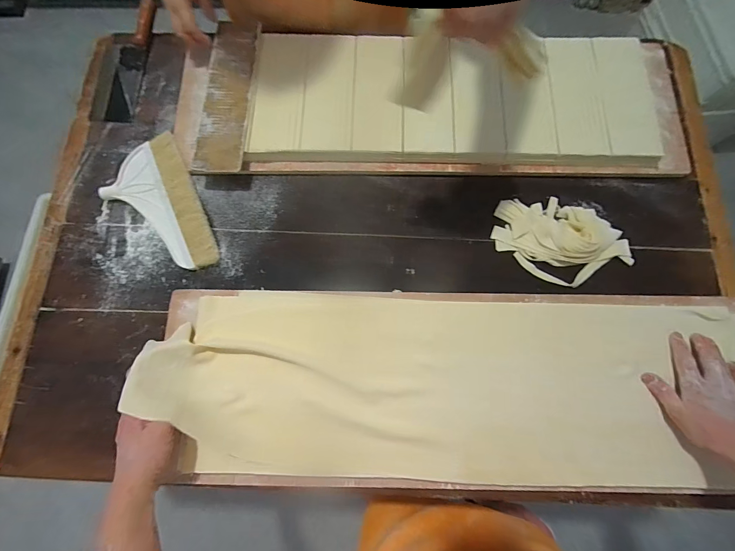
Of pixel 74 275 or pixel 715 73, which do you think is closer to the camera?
pixel 74 275

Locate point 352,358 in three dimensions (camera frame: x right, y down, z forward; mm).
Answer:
(-26, 145, 572)

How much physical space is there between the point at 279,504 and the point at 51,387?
98.1 cm

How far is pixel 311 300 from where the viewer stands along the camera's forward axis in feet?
1.911

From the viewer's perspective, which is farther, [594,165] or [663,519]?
[663,519]

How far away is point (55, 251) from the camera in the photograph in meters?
0.612

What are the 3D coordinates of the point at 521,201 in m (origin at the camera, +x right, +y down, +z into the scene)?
(0.290, -0.140, 0.620)

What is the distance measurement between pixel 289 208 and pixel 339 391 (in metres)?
0.345

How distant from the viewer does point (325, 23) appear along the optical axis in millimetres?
677

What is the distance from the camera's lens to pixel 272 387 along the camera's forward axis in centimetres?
53.7

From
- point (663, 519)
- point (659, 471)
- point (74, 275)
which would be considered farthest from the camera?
point (663, 519)

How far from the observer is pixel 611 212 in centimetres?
64.4

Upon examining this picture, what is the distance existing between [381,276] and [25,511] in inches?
68.79

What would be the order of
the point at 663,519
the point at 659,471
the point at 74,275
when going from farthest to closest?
the point at 663,519 > the point at 74,275 > the point at 659,471

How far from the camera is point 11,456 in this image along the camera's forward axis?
20.97 inches

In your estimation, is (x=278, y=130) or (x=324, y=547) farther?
(x=324, y=547)

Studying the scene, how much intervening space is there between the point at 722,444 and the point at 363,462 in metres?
0.487

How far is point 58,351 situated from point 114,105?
1.654 ft

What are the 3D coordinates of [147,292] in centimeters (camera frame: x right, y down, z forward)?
(-39.2, 3.0, 58.7)

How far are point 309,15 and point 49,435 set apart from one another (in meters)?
0.894

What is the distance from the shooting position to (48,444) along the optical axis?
54.2 cm

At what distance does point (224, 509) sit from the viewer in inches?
48.10

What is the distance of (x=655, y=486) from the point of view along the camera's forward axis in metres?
0.500
